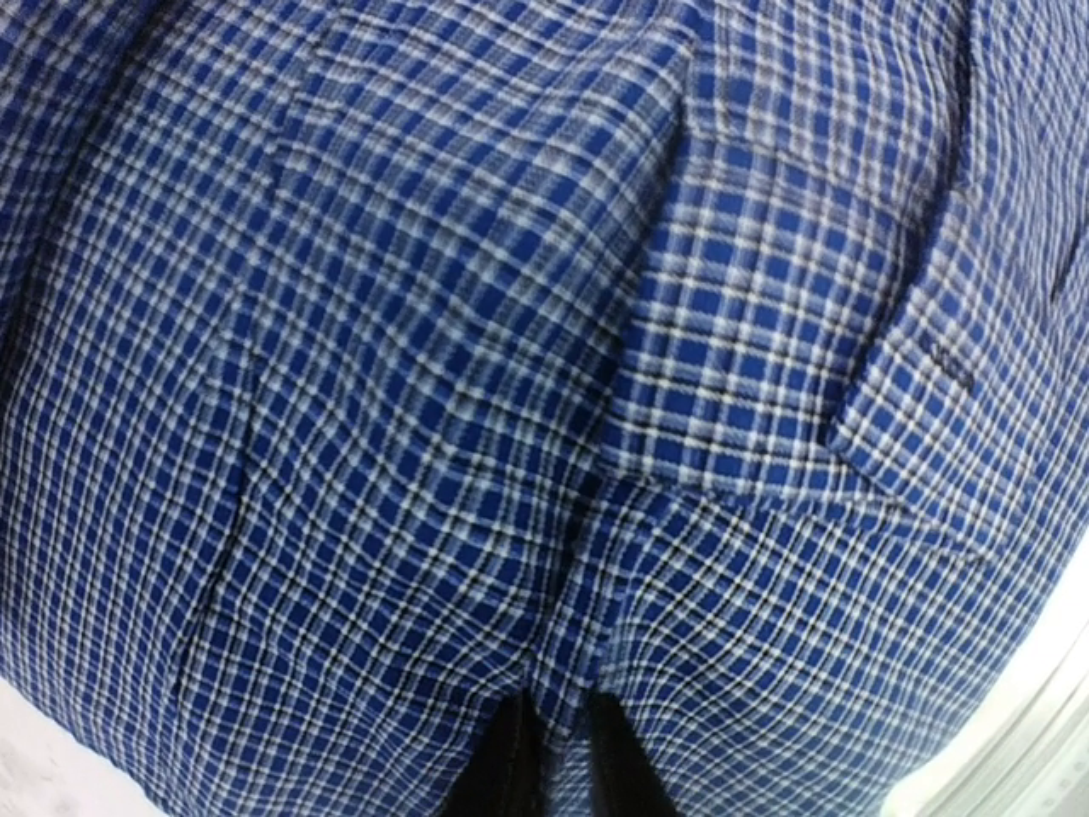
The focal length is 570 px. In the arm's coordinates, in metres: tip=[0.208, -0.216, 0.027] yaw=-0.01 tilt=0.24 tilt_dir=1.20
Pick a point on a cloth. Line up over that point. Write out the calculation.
Cloth: at (470, 353)
Where the gripper would land: (560, 718)
Error right in the image ≈ -0.012 m
Error up in the image ≈ 0.064 m
Image right, in the arm's axes = (cos(yaw), sin(yaw)) = (cos(-0.01), sin(-0.01)) = (1.000, -0.010)
Image up, in the arm's axes = (-sin(yaw), cos(yaw)) = (0.010, 1.000)
Move = error right · image right + error up · image up = -0.012 · (1.000, -0.010) + 0.064 · (0.010, 1.000) = (-0.011, 0.064) m
Goal = tip + move = (0.208, -0.216) + (-0.011, 0.064) = (0.197, -0.152) m
Length of the move = √((-0.011)² + 0.064²) = 0.065 m
Lined up to begin with (within 0.02 m)? 0.065 ≥ 0.02, so no
